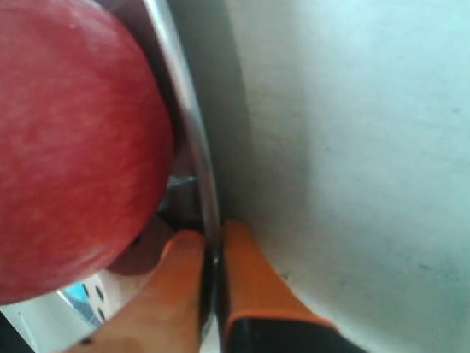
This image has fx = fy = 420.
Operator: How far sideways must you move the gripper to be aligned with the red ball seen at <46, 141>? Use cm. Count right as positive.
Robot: -3.4
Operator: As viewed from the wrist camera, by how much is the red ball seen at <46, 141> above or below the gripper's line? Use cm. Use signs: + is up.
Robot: 4.2
